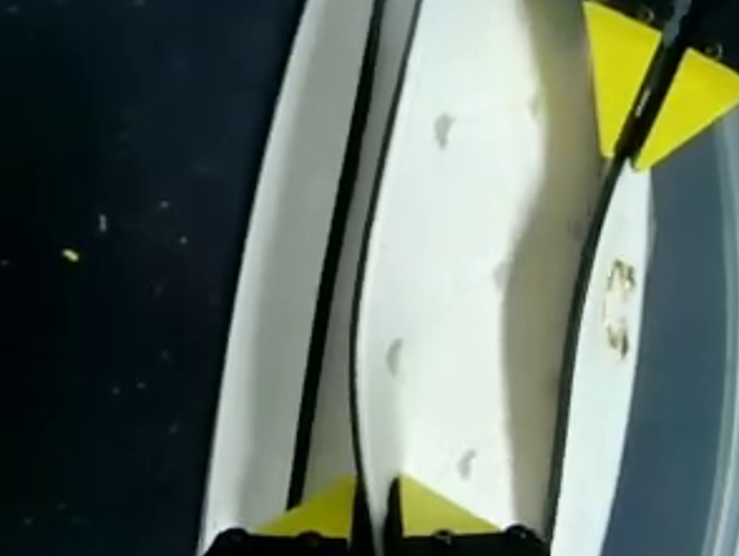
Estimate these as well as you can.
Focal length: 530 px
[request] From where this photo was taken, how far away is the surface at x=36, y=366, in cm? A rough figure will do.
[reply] Looks like 10 cm.
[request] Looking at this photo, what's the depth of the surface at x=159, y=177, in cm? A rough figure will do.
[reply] Approximately 12 cm.
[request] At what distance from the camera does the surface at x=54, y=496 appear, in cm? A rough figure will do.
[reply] The surface at x=54, y=496 sits about 10 cm away.
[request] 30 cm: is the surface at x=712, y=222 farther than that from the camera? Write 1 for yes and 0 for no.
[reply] 1
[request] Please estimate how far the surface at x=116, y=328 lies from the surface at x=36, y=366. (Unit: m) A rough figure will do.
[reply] Straight line: 0.02 m.
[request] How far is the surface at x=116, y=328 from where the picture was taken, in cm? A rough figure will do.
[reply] That's 11 cm.
